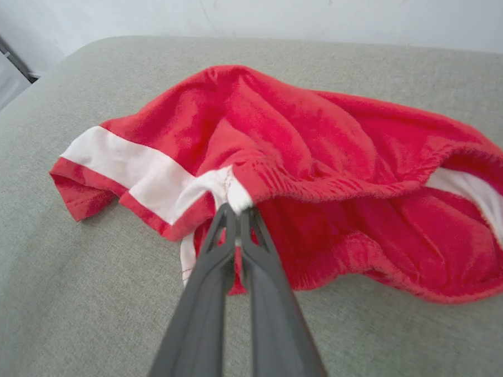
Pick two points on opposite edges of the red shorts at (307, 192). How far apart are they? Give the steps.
Actual span ≈ 12.3 cm
Edges: (299, 290), (317, 90)
Apparent span = √((317 - 299)² + (290 - 90)²) = 201 px
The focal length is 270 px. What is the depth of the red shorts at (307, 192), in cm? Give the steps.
Depth = focal length · actual span / apparent span = 270 · 12.3 / 201 = 16.5 cm
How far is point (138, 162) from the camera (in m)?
0.208
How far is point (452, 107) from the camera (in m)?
0.207
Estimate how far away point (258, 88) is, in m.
0.187
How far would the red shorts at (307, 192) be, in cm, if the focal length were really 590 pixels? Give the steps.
Depth = focal length · actual span / apparent span = 590 · 12.3 / 201 = 36.1 cm
